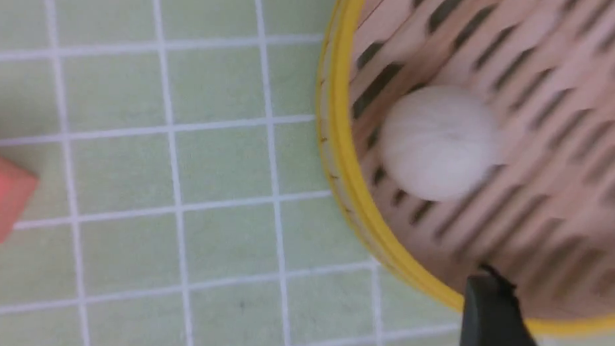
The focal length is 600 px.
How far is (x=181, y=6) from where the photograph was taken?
29.8cm

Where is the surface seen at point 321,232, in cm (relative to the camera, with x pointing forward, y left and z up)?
(31.3, -0.7, -3.1)

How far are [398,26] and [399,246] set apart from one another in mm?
105

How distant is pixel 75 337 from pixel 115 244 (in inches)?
1.93

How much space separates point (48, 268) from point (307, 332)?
0.13 metres

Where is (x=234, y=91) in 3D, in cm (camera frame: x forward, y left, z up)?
(30.4, 3.6, 4.1)

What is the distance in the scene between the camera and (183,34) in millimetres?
299

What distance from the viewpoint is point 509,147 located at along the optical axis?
28.8 centimetres

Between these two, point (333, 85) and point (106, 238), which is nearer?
point (333, 85)

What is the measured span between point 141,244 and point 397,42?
16.0 cm

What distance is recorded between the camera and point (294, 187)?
31.0 centimetres

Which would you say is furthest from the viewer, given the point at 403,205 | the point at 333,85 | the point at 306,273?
the point at 306,273

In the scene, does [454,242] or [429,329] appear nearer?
[454,242]

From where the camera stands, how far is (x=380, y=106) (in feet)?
0.92

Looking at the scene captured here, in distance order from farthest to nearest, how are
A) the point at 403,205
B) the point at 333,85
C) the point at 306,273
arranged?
the point at 306,273 → the point at 403,205 → the point at 333,85

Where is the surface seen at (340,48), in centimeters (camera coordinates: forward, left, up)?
(24.2, -1.3, 5.1)

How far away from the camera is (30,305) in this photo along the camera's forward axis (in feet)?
0.98

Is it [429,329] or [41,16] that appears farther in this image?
[429,329]

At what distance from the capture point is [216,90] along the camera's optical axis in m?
0.30

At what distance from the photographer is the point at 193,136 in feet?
0.99

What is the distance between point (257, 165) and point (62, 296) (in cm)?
11.3

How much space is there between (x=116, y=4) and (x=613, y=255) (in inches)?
10.72

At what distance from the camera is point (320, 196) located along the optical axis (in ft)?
1.02
